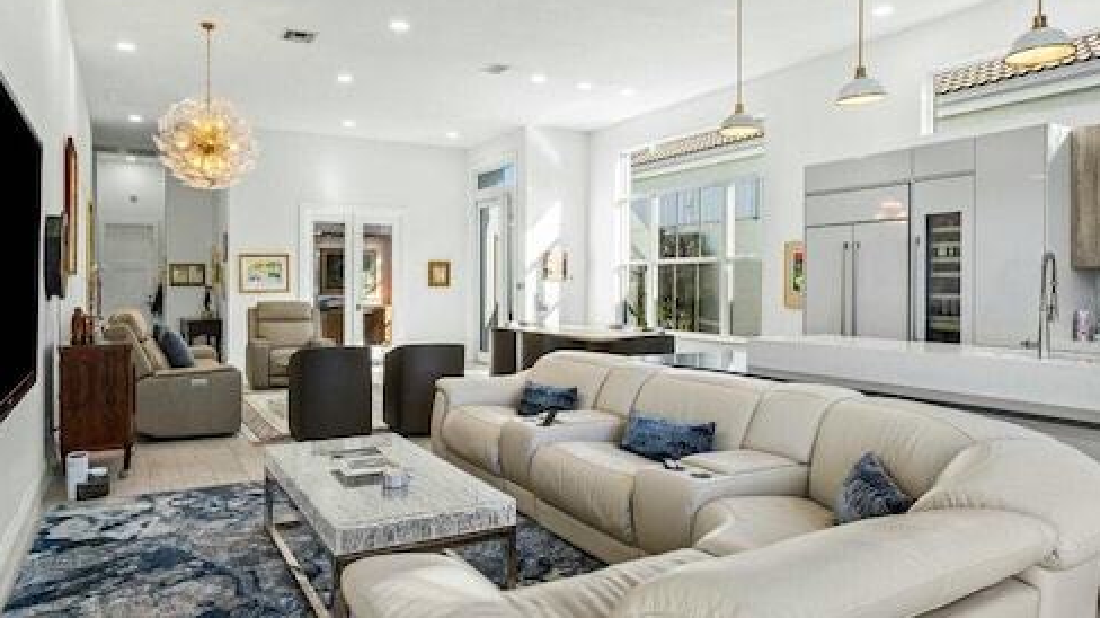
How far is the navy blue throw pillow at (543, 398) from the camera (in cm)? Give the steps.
Edges: (517, 401), (578, 400)
Physical size: about 35.7 cm
Apparent size = sqrt((578 - 517)^2 + (401 - 400)^2) = 61 px
Focal length: about 760 px
Depth = focal length * physical size / apparent size = 760 * 35.7 / 61 = 444.8 cm
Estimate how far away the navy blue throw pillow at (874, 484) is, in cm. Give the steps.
Edges: (835, 501), (914, 501)
Physical size: about 24.4 cm
Apparent size = 914 - 835 = 79 px
Depth = focal length * physical size / apparent size = 760 * 24.4 / 79 = 234.7 cm
